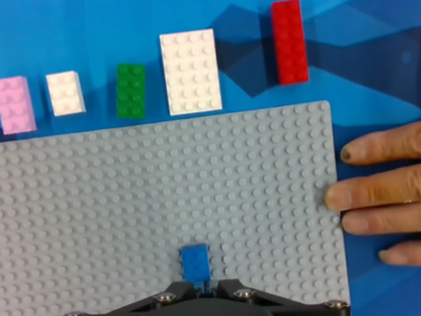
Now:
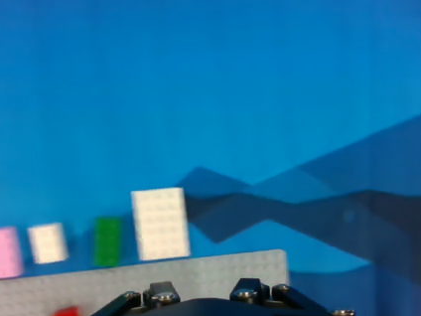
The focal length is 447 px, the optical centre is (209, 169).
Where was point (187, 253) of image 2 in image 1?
[219, 107]
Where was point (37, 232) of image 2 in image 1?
[53, 78]
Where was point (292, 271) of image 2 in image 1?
[337, 125]
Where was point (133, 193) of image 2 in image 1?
[160, 36]
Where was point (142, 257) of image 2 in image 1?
[170, 112]
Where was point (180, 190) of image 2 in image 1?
[212, 32]
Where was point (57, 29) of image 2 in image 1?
out of view
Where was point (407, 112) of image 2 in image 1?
out of view
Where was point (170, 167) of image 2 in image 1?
[199, 6]
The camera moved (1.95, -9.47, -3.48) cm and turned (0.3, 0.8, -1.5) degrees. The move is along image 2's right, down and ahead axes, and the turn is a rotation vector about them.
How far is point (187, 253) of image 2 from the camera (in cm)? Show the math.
In image 1: (219, 107)
Lens distortion: small
Without the rotation = (219, 107) rotated by (-0.3, -0.8, 1.5) degrees = (214, 110)
Disparity in y = 110 − 253 = -143 px
Pixels from centre = 110 − 169 = -59 px
Depth = (focal length × move down − pixels from centre × move ahead) / disparity = (447 × (-9.47) − (-59) × (-3.48)) / (-143) = (-4233.09 − 205.32) / (-143) = -4438.41 / (-143) = 31.0 cm
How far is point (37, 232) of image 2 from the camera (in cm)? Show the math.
In image 1: (53, 78)
Lens distortion: small
Without the rotation = (53, 78) rotated by (-0.3, -0.8, 1.5) degrees = (49, 76)
Disparity in y = 76 − 232 = -156 px
Pixels from centre = 76 − 169 = -93 px
Depth = (focal length × move down − pixels from centre × move ahead) / disparity = (447 × (-9.47) − (-93) × (-3.48)) / (-156) = (-4233.09 − 323.64) / (-156) = -4556.73 / (-156) = 29.2 cm
